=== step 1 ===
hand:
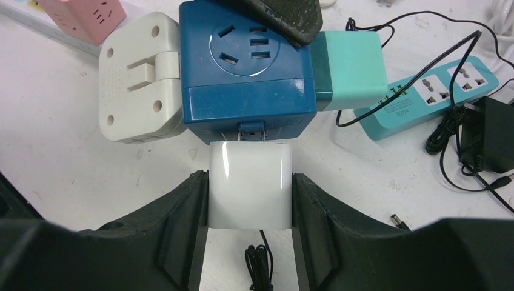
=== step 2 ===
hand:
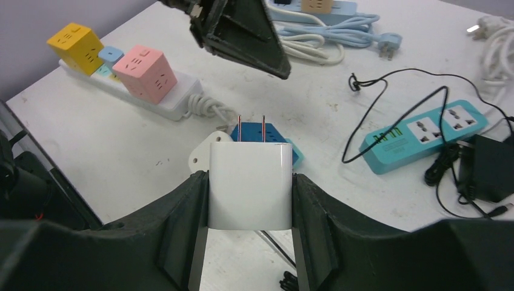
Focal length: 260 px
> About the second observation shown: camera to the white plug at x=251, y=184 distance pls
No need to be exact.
12 cm
